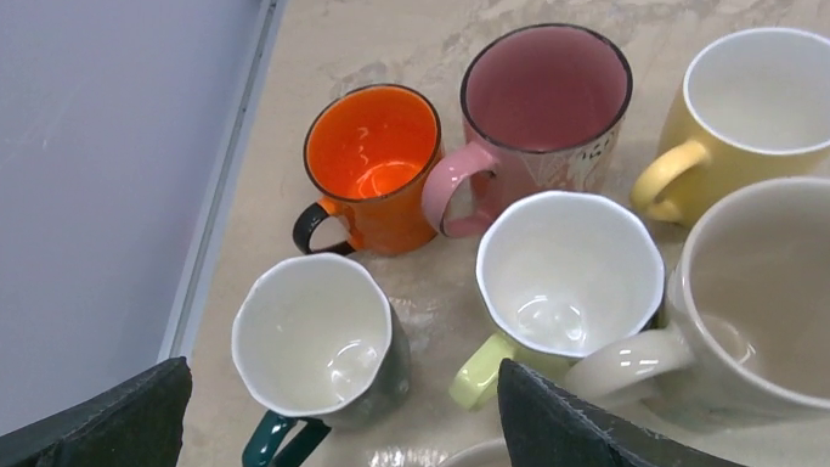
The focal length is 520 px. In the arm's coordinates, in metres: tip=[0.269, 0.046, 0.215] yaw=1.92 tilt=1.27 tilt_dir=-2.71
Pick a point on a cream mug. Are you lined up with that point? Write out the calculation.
Cream mug: pixel (766, 350)
Going straight down, the gripper lands at: (434, 452)
Error right in the image ~ 0.195 m
Error up in the image ~ 0.049 m
Image right, in the arm's axes = (cos(yaw), sin(yaw)) = (cos(1.92), sin(1.92)) = (-0.342, 0.940)
Image up, in the arm's axes = (-sin(yaw), cos(yaw)) = (-0.940, -0.342)
Move = error right * image right + error up * image up = 0.195 * (-0.342, 0.940) + 0.049 * (-0.940, -0.342) = (-0.113, 0.167) m
New position = tip + move = (0.269, 0.046) + (-0.113, 0.167) = (0.156, 0.213) m
Length of the move = sqrt((-0.113)**2 + 0.167**2) = 0.202 m
Lined up (within 0.02 m)? 0.202 >= 0.02, so no
